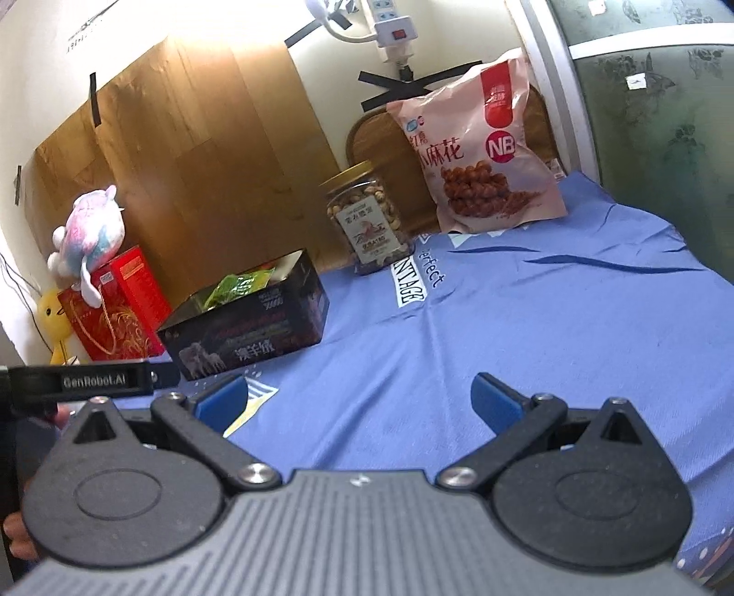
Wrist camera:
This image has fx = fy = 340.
Operator: What's the distance from my viewpoint to the green packets located at x=236, y=284? Measure in metres. Just the number.
Robot: 0.415
Operator: Is the surface at x=451, y=196 farther from the camera than the pink snack bag located at x=477, y=147? True or false?
Robot: true
Operator: At what distance from the camera does the surface at x=273, y=89 appear? Measure in metres. Just the number.
Robot: 0.480
Operator: Need the camera-distance difference: the surface at x=214, y=212 minus the surface at x=398, y=365. Measure in metres. Just the number.
Robot: 0.281
